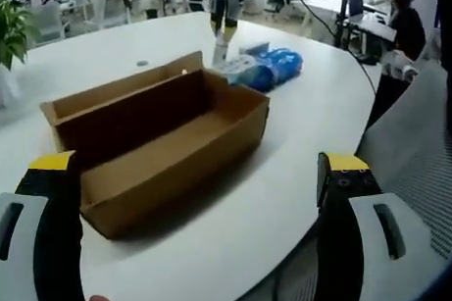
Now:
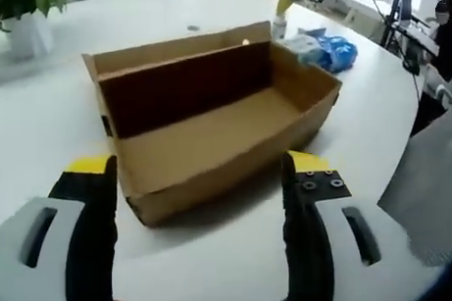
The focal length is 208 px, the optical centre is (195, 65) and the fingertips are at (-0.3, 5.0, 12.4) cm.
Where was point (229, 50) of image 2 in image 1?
[167, 82]
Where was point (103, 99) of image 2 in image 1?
[60, 141]
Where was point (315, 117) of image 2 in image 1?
[246, 130]
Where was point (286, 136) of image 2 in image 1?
[218, 150]
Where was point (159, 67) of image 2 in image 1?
[107, 106]
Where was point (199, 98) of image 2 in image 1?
[143, 129]
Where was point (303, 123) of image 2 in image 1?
[232, 137]
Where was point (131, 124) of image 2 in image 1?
[87, 159]
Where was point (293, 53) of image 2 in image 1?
[224, 77]
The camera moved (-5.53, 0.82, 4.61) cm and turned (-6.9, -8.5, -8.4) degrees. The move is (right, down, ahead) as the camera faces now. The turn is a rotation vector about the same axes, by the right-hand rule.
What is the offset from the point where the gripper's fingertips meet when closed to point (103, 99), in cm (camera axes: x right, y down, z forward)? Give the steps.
In image 1: (60, 141)
Lens distortion: too large to triangulate
Estimated depth ~ 21.9 cm
Right of the camera ~ -10.6 cm
Down from the camera ~ 3.9 cm
Offset = (right, down, depth) - fingertips = (-10.6, 3.9, 21.9) - (-0.3, 5.0, 12.4) = (-10.3, -1.1, 9.5) cm
If I closed now, would that point be between the fingertips? no
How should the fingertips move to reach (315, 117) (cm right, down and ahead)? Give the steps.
In image 1: (246, 130)
Lens distortion: too large to triangulate
Estimated depth ~ 21.9 cm
Right of the camera ~ 14.6 cm
Down from the camera ~ 6.3 cm
Offset = (right, down, depth) - fingertips = (14.6, 6.3, 21.9) - (-0.3, 5.0, 12.4) = (14.9, 1.3, 9.5) cm
If I closed now, would that point be between the fingertips? no
